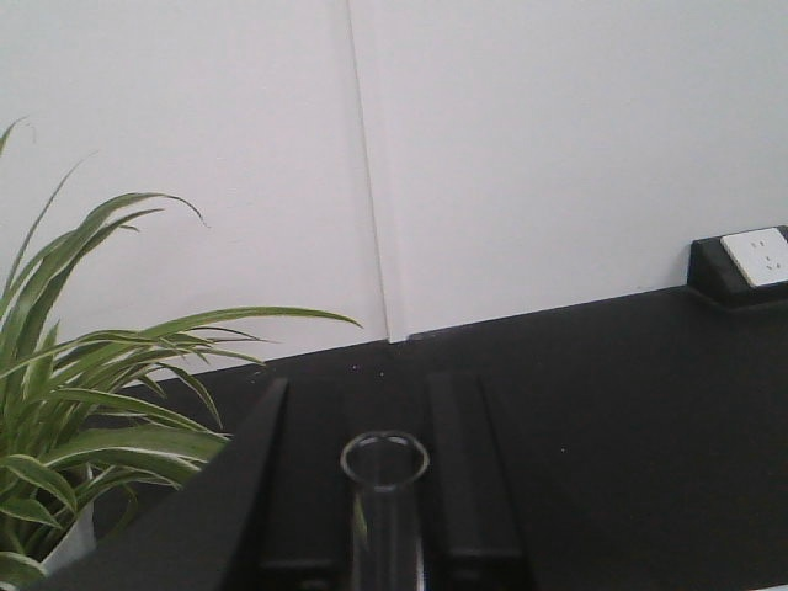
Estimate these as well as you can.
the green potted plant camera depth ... 401 mm
